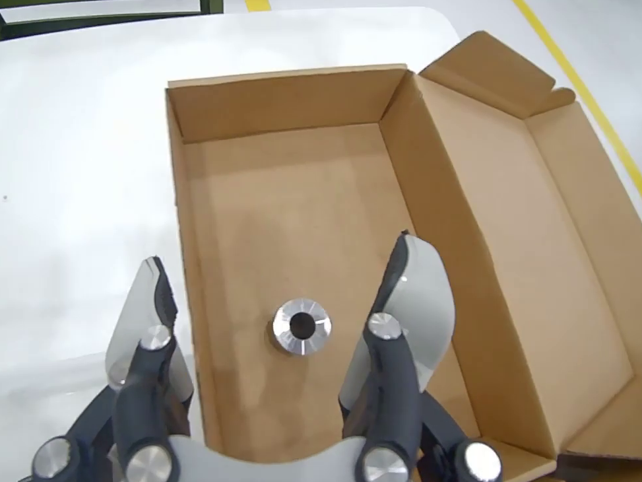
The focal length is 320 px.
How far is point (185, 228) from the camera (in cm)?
22.6
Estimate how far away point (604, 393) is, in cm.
23.3
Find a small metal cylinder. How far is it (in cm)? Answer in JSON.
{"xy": [299, 323], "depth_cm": 20.8}
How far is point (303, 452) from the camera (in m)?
0.227
